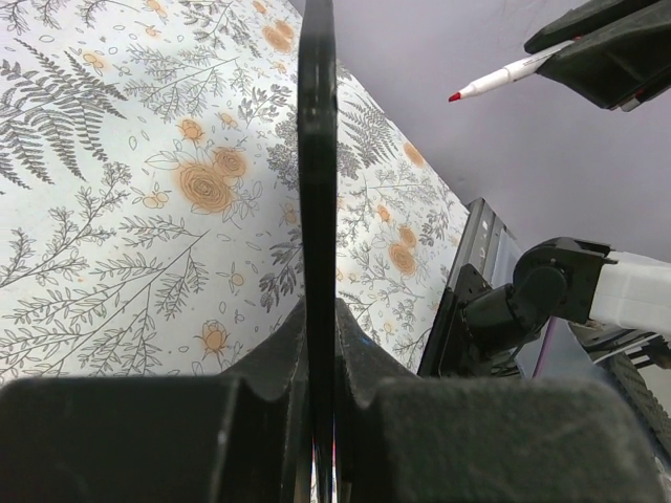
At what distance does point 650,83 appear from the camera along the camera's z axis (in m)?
0.245

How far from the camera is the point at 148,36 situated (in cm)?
35.0

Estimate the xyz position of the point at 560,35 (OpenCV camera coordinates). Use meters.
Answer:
(0.124, -0.117, 0.216)

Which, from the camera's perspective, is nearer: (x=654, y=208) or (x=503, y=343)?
(x=503, y=343)

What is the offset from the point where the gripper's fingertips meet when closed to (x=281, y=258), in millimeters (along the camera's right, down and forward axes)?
(-35, -16, 175)

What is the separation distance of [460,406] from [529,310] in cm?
38.7

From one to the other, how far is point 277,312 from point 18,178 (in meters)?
0.174

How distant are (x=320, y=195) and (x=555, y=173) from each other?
0.654 metres

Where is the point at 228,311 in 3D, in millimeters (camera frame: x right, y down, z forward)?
(-65, 37, 270)

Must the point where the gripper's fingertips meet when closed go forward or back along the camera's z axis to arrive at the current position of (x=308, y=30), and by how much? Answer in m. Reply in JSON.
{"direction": "back", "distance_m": 0.083}

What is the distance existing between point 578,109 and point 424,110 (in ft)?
0.679

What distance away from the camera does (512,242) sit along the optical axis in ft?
2.210

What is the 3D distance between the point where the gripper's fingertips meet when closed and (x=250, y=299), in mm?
146

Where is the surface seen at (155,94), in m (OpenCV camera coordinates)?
(-0.135, -0.127, 0.322)

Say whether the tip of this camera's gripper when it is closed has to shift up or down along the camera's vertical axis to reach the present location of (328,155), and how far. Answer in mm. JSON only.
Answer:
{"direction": "up", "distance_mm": 32}

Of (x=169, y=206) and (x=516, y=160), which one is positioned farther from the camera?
(x=516, y=160)

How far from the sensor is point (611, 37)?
8.25 inches

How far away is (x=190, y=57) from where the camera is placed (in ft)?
1.220

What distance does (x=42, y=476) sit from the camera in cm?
2.9

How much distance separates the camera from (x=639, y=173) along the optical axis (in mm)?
567

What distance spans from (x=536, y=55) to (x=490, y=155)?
0.434m

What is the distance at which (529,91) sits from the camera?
1.831ft

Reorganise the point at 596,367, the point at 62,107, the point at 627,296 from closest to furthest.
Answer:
1. the point at 62,107
2. the point at 627,296
3. the point at 596,367

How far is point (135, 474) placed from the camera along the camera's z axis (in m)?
0.029

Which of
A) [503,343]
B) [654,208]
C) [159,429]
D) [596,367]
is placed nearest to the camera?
[159,429]

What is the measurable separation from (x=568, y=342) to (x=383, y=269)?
15.95 inches
